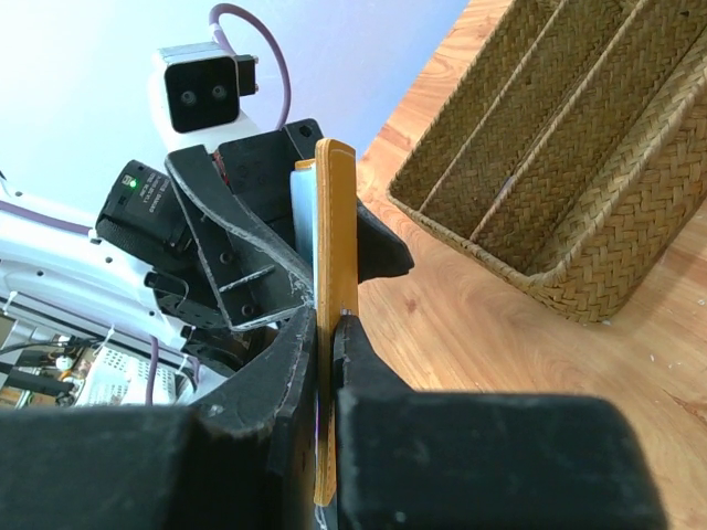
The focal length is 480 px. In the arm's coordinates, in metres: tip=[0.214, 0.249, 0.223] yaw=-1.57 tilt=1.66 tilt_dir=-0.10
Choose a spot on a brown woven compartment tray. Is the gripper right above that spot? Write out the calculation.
Brown woven compartment tray: at (609, 214)
Going straight down, the gripper lands at: (648, 491)
Offset right in the picture ≈ 0.063 m (measured parallel to the ground, though from here the point appears left of the landing spot)
Offset up in the picture ≈ 0.115 m
Picture right, in the arm's axes = (cos(yaw), sin(yaw)) = (cos(-1.57), sin(-1.57)) = (0.001, -1.000)
Picture up, in the arm's axes = (-sin(yaw), cos(yaw)) = (1.000, 0.001)
Move = offset right × picture right + offset up × picture up = 0.063 × (0.001, -1.000) + 0.115 × (1.000, 0.001) = (0.115, -0.063) m
New position = tip + move = (0.214, 0.249) + (0.115, -0.063) = (0.329, 0.186) m
Distance to move = √(0.115² + (-0.063)²) = 0.131 m
Lined up (within 0.02 m)? 0.131 ≥ 0.02, so no
